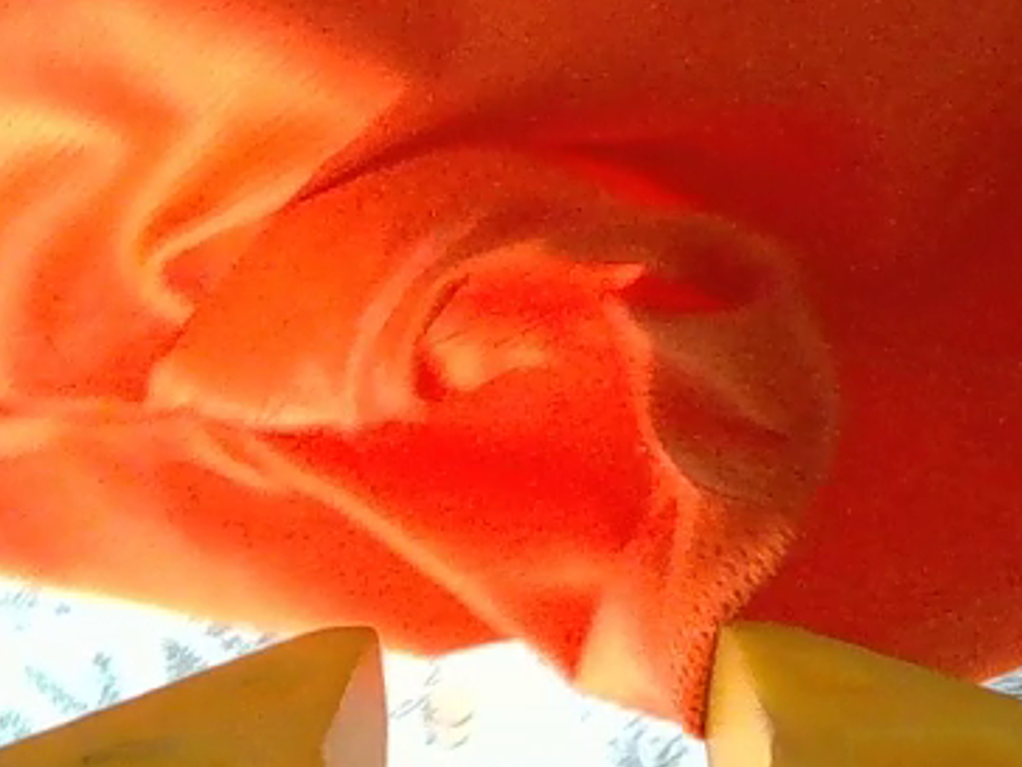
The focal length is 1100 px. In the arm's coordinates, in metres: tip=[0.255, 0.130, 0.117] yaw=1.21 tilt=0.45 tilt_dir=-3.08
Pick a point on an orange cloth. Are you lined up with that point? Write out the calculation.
Orange cloth: pixel (453, 119)
Going straight down, the gripper lands at: (644, 463)
Offset right in the picture ≈ -0.032 m
Offset up in the picture ≈ 0.057 m
Picture right, in the arm's axes = (cos(yaw), sin(yaw)) = (cos(1.21), sin(1.21)) = (0.353, 0.936)
Picture up, in the arm's axes = (-sin(yaw), cos(yaw)) = (-0.936, 0.353)
Move = offset right · picture right + offset up · picture up = -0.032 · (0.353, 0.936) + 0.057 · (-0.936, 0.353) = (-0.065, -0.010) m
New position = tip + move = (0.255, 0.130) + (-0.065, -0.010) = (0.190, 0.120) m
Distance to move = √((-0.065)² + (-0.010)²) = 0.066 m
Lined up (within 0.02 m)? 0.066 ≥ 0.02, so no
